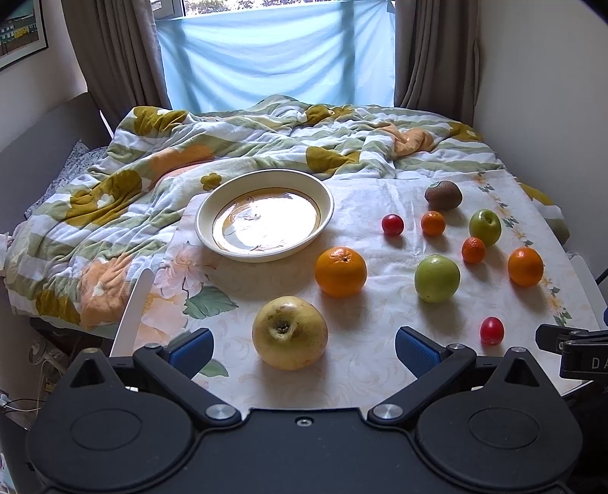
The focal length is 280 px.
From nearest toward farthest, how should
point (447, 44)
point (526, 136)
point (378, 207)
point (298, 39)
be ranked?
point (378, 207), point (526, 136), point (447, 44), point (298, 39)

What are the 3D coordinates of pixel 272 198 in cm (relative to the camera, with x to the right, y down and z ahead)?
(-5.1, -10.7, 44.2)

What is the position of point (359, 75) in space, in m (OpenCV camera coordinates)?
(0.308, -1.068, 1.312)

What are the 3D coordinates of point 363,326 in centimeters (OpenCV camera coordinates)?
(6.3, 6.5, 29.7)

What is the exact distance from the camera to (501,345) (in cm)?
25.9

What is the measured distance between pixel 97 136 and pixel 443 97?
1.931m

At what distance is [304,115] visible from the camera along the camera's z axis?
3.610 ft

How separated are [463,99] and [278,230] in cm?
143.3

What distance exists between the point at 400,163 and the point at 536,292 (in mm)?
687

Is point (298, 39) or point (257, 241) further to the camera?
point (298, 39)

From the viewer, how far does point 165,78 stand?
1210 mm

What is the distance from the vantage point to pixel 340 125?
1050 mm

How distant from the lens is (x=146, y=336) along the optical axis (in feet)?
0.973

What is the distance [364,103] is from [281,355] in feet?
5.328

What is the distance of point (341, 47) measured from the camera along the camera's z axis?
3.887ft

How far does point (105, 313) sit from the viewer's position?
585mm

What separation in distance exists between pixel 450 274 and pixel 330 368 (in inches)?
6.36

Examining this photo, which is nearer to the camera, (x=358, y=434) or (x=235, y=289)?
(x=358, y=434)

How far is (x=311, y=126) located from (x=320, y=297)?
1001 millimetres

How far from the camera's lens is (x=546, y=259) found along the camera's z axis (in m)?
0.327

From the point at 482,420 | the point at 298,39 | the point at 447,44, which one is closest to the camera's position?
the point at 482,420

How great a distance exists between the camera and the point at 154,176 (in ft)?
2.833

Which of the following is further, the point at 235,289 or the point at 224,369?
the point at 235,289
